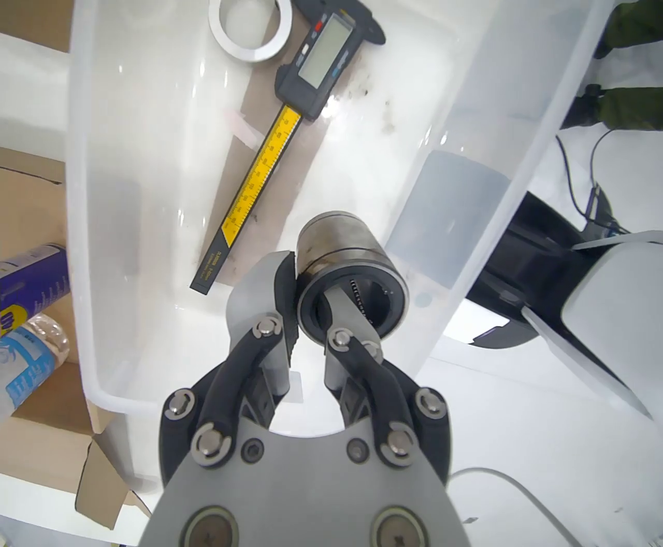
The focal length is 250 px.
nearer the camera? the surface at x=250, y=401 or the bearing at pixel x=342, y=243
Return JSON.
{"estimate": "surface at x=250, y=401"}
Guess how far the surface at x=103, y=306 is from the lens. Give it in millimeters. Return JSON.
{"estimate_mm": 147}
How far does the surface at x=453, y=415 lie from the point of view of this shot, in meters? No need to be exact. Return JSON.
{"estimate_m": 1.41}
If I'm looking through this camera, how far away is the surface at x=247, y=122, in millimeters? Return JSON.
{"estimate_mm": 173}
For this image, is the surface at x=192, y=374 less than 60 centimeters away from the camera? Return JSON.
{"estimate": true}
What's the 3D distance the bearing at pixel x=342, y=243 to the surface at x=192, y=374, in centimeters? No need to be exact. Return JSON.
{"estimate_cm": 24}
